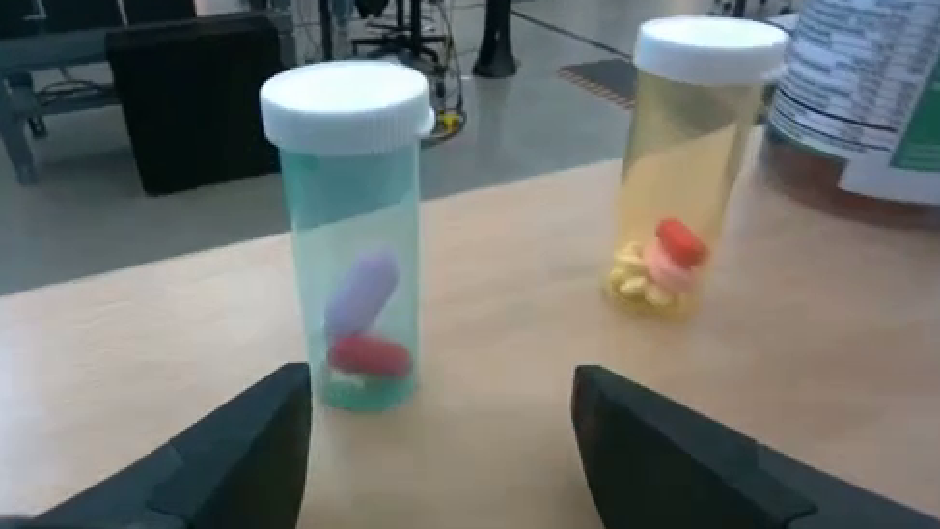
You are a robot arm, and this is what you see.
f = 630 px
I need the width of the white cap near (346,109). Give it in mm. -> 26 mm
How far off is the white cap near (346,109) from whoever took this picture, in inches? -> 3.8 in
